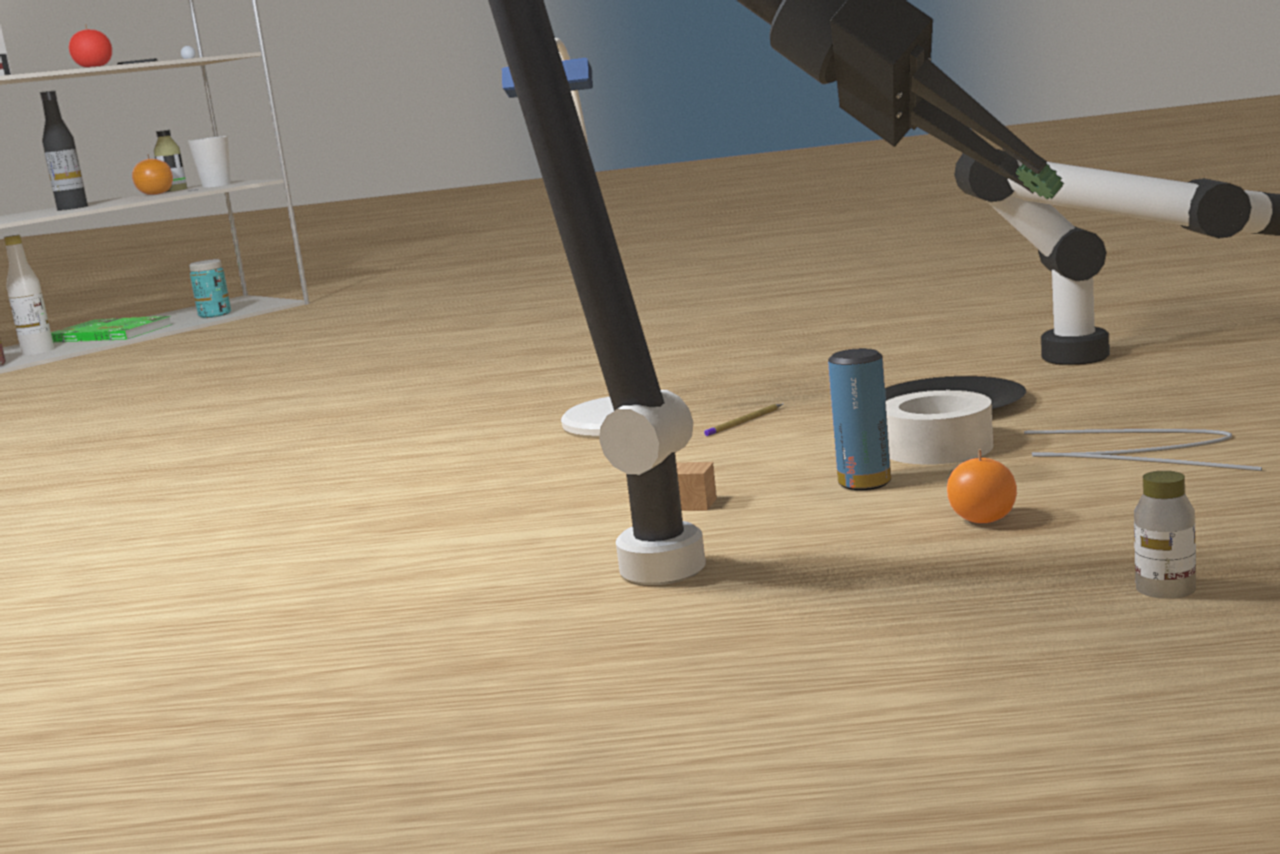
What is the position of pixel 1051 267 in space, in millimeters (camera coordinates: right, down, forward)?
(518, -201, 1769)

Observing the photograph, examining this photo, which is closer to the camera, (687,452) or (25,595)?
(25,595)

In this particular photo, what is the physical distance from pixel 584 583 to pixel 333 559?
286 millimetres

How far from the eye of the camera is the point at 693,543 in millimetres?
1201

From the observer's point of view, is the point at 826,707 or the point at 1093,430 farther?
the point at 1093,430

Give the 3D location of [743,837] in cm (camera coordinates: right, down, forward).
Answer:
(5.9, 23.5, 80.4)

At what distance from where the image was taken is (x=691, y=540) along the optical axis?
1202 millimetres

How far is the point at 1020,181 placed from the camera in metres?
0.999

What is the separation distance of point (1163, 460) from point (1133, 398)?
0.814 feet

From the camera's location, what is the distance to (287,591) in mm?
1291

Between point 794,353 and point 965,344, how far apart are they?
0.789ft

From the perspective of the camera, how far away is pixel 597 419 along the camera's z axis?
1.707 metres

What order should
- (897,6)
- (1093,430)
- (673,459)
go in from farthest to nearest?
(1093,430) > (673,459) > (897,6)

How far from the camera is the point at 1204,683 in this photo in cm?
92.0

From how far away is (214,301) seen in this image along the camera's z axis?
2.954 metres

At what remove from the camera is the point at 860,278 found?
2571 mm

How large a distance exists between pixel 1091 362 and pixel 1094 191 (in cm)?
22.1
